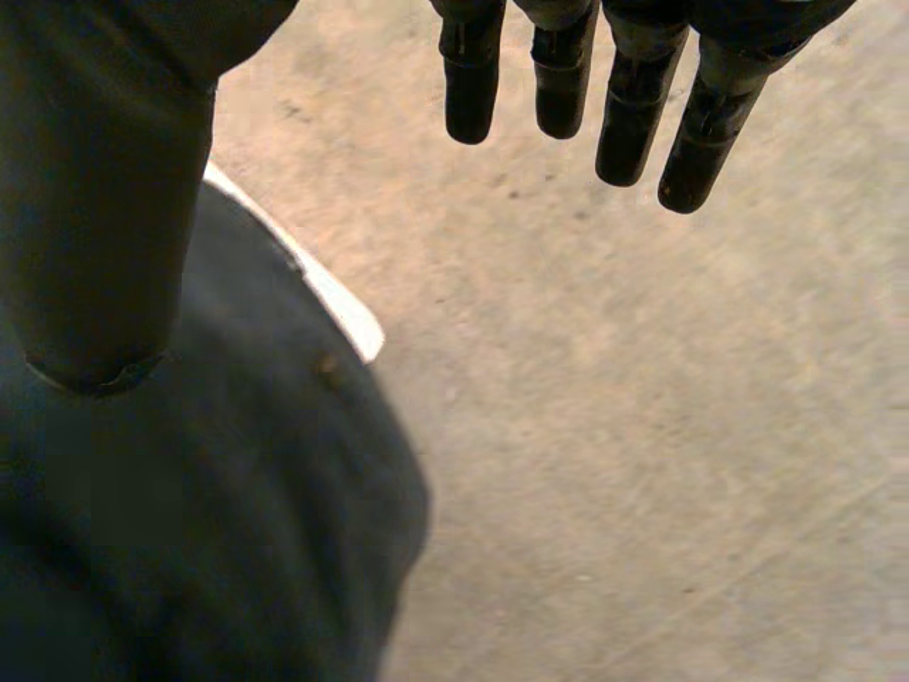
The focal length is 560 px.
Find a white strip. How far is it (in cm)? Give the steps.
Pixel: (355, 318)
Edges: (235, 184), (379, 350)
Apparent span = sqrt((379 - 235)^2 + (350 - 184)^2) = 220 px
Actual span: about 25.0 cm
Distance = focal length * actual span / apparent span = 560 * 25.0 / 220 = 63.6 cm
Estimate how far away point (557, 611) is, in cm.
75.0
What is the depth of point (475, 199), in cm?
60.5
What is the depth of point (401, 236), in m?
0.625
